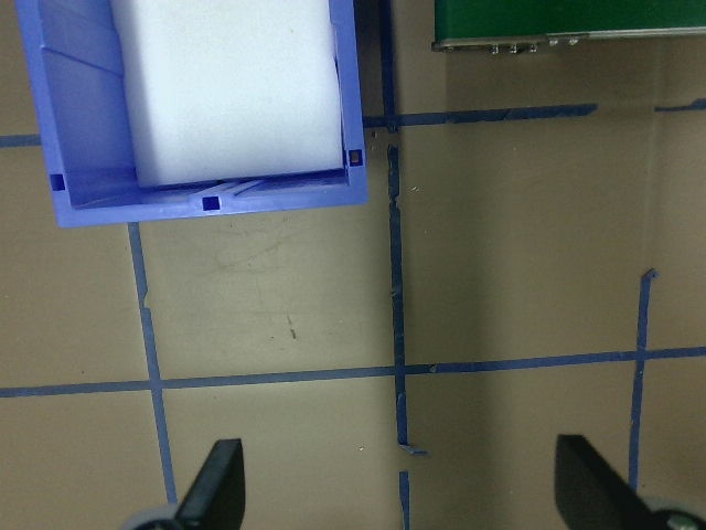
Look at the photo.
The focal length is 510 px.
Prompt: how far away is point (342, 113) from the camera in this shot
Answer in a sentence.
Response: The camera is separated from point (342, 113) by 0.338 metres.

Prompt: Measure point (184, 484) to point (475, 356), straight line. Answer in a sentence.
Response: The direct distance between point (184, 484) and point (475, 356) works out to 0.330 metres.

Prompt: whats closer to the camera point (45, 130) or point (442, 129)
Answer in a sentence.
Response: Between point (45, 130) and point (442, 129), the lens is nearest to point (45, 130).

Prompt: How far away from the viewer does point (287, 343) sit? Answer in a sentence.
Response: In camera coordinates, point (287, 343) has a depth of 0.499 metres.

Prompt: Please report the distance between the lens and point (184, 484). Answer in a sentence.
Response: Relative to the camera, point (184, 484) sits at a depth of 0.533 metres.

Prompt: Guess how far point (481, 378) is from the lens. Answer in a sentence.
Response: From where the picture was taken, point (481, 378) is about 0.509 metres away.

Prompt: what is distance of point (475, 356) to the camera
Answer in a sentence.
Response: The photo places point (475, 356) at a depth of 0.503 metres.

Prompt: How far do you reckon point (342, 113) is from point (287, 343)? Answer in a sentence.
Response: The straight-line distance between point (342, 113) and point (287, 343) is 0.247 metres.

